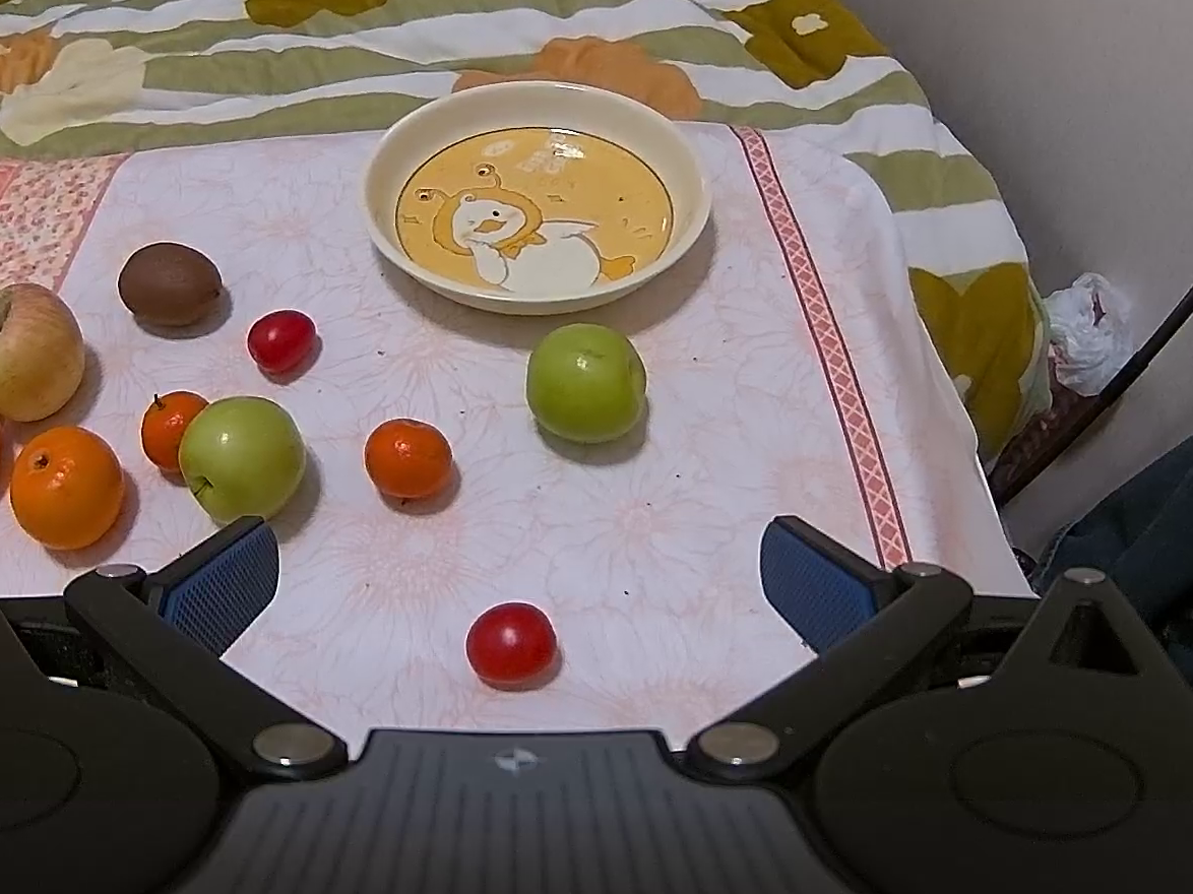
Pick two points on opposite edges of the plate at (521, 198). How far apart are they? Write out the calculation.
Actual size ≈ 19.5 cm
Edges: (361, 198), (709, 198)
Size in pixels = 709 − 361 = 348 px
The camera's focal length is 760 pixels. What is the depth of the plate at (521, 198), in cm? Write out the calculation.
Distance = focal length × actual size / size in pixels = 760 × 19.5 / 348 = 42.6 cm
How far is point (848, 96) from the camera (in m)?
0.789
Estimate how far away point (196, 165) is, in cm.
49.5
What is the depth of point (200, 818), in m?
0.045
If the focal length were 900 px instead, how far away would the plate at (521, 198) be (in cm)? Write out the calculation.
Distance = focal length × actual size / size in pixels = 900 × 19.5 / 348 = 50.4 cm
